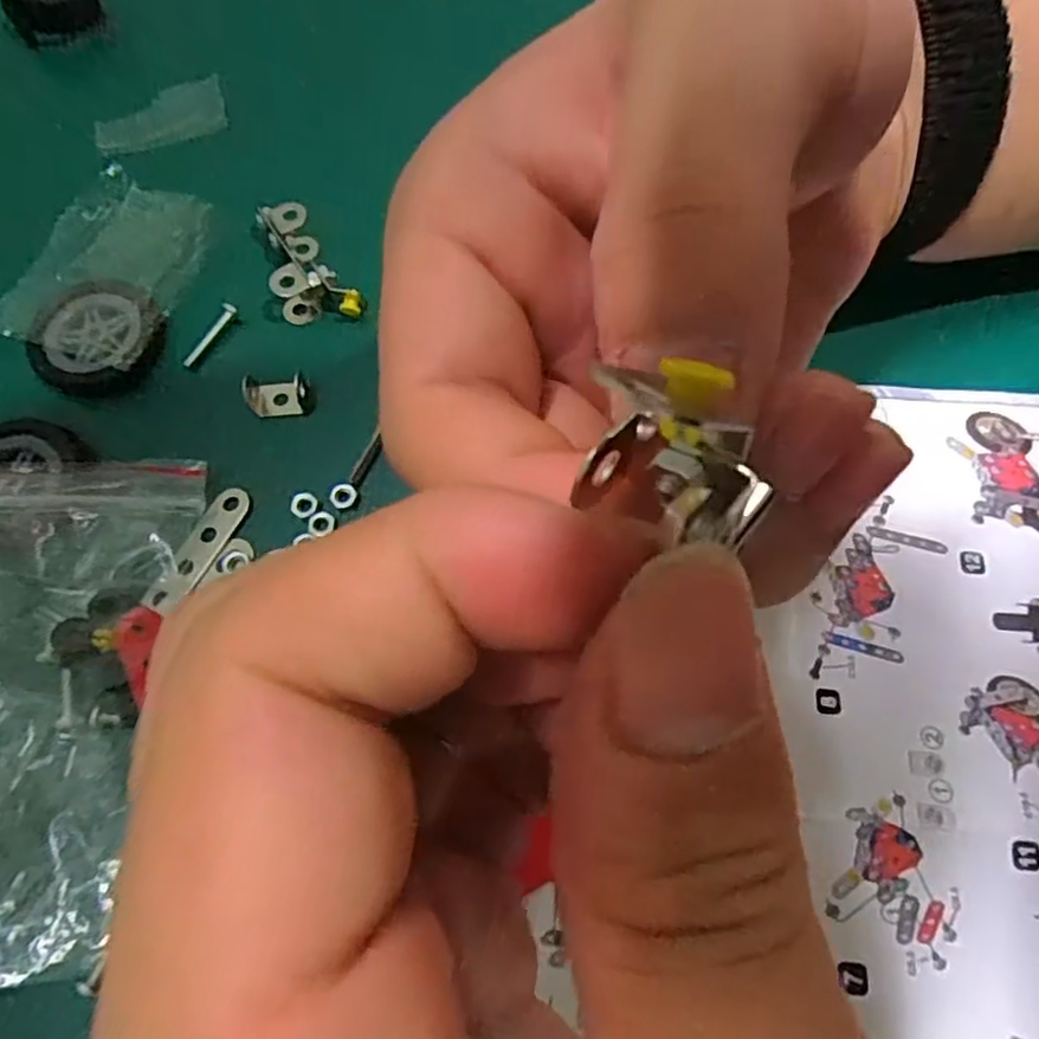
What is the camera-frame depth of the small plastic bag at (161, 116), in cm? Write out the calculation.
Edge pixels: (94, 136), (224, 101)
True size parallel to the image plane ≈ 4.5 cm
Apparent size = √((224 − 94)² + (136 − 101)²) = 135 px
Focal length ≈ 740 px
Depth = focal length × true size ÷ apparent size = 740 × 4.5 ÷ 135 = 24.7 cm
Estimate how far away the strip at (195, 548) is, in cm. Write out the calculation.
Edge pixels: (246, 491), (158, 613)
True size parallel to the image plane ≈ 3.9 cm
Apparent size = √((246 − 158)² + (613 − 491)²) = 150 px
Depth = focal length × true size ÷ apparent size = 740 × 3.9 ÷ 150 = 19.2 cm
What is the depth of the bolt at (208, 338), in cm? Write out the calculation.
Edge pixels: (234, 305), (189, 369)
True size parallel to the image plane ≈ 2.3 cm
Apparent size = √((234 − 189)² + (369 − 305)²) = 78 px
Depth = focal length × true size ÷ apparent size = 740 × 2.3 ÷ 78 = 21.8 cm
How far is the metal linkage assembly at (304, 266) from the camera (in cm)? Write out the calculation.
Edge pixels: (279, 204), (355, 321)
True size parallel to the image plane ≈ 4.1 cm
Apparent size = √((355 − 279)² + (321 − 204)²) = 140 px
Depth = focal length × true size ÷ apparent size = 740 × 4.1 ÷ 140 = 21.7 cm
